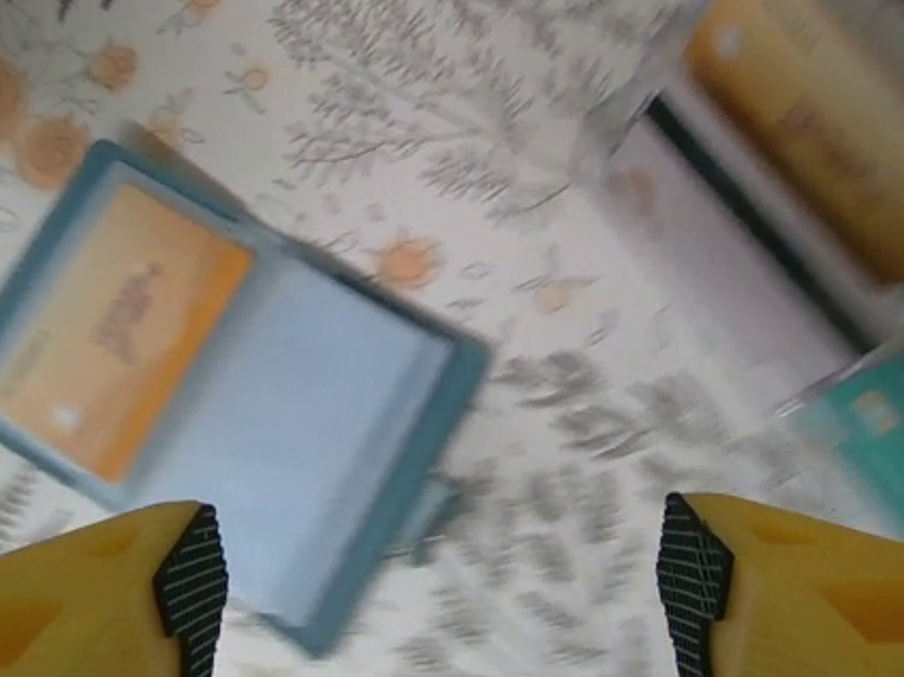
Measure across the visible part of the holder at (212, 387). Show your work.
Physical size: about 16.1 cm
Edge pixels: (22, 257), (429, 520)
Size in pixels = sqrt((429 - 22)^2 + (520 - 257)^2) = 485 px
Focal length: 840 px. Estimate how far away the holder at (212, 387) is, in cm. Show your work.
Depth = focal length * physical size / size in pixels = 840 * 16.1 / 485 = 27.9 cm
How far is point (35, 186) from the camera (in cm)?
30.7
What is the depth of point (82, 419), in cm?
26.9
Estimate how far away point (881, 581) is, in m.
0.070
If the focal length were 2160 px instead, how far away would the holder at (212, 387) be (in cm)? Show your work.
Depth = focal length * physical size / size in pixels = 2160 * 16.1 / 485 = 71.7 cm
